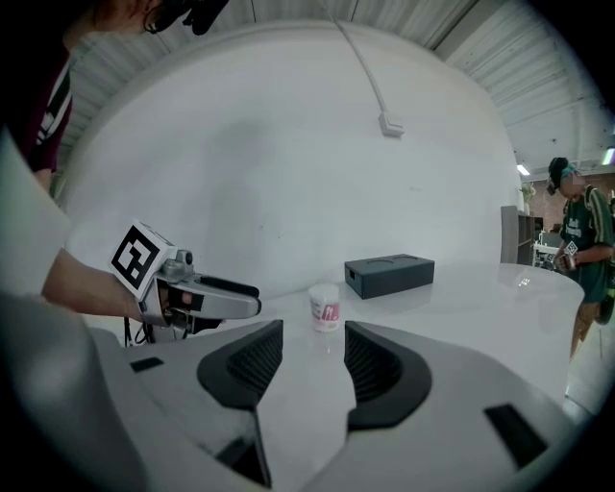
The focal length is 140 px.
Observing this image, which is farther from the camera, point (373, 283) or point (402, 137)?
point (402, 137)

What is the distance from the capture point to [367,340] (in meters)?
0.074

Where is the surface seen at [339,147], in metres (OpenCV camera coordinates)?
(0.104, -0.354, 0.444)

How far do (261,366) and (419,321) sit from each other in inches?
11.30

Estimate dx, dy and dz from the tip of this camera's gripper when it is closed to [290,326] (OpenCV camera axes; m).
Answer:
(-0.033, 0.107, 0.169)

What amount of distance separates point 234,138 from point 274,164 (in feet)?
0.637

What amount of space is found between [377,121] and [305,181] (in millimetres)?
403

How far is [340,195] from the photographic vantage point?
1.511 feet

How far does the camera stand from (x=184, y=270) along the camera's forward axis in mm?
154

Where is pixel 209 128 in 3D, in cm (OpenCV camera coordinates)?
(-39.7, -47.2, 40.3)

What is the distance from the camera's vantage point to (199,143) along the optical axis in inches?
16.04

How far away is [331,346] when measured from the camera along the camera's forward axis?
0.682 ft

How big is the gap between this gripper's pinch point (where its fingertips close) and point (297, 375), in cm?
12.8

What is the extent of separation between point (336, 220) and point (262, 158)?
1.081ft

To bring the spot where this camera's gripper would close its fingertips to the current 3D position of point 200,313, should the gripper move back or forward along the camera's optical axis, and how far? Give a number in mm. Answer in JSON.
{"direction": "forward", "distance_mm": 20}

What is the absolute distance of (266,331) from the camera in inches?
3.49

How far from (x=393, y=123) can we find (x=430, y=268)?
534mm

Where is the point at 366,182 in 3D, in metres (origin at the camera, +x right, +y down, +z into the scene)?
(0.197, -0.231, 0.461)

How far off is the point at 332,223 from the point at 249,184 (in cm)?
30.3

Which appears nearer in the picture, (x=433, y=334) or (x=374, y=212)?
(x=433, y=334)

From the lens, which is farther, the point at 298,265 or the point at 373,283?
the point at 298,265

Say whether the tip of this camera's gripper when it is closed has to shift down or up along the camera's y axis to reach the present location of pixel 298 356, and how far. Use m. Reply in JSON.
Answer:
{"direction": "down", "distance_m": 0.114}

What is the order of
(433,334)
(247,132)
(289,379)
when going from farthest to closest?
1. (247,132)
2. (433,334)
3. (289,379)

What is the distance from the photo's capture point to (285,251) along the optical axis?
0.465 metres

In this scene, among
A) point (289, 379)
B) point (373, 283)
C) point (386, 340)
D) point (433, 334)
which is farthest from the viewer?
point (373, 283)

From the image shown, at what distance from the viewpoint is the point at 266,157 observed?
0.433 metres

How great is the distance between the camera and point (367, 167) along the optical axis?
45.6 centimetres
